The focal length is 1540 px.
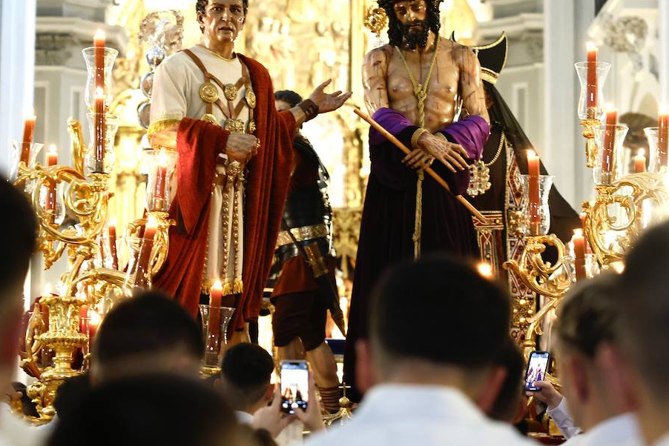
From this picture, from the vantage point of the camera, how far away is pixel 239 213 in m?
7.73

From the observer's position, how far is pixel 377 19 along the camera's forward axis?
25.7 feet

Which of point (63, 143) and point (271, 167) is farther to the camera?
point (63, 143)

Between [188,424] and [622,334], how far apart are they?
71 centimetres

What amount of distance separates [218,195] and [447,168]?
1157 mm

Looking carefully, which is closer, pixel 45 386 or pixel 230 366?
pixel 230 366

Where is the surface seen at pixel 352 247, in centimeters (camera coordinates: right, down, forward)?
(26, 34, 2188)

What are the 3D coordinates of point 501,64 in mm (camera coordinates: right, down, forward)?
(1133, -1078, 10458)

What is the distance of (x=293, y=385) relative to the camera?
4.93m

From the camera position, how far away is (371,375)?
9.28ft

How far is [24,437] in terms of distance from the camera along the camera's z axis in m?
3.08

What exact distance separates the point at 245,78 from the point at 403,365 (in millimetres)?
5289

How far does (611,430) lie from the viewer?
3.08m

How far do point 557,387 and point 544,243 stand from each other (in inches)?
30.6

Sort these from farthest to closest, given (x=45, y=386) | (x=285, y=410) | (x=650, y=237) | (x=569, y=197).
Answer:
(x=569, y=197)
(x=45, y=386)
(x=285, y=410)
(x=650, y=237)

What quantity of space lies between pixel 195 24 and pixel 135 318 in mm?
19690

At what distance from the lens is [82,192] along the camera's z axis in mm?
6875

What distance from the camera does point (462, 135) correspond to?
7648 millimetres

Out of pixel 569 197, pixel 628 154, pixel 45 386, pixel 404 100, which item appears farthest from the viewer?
pixel 569 197

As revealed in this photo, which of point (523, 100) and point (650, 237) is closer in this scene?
point (650, 237)

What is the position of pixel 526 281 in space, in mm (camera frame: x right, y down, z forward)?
(899, 275, 7182)

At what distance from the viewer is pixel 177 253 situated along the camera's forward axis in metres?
7.57

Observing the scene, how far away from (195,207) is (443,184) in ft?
4.04
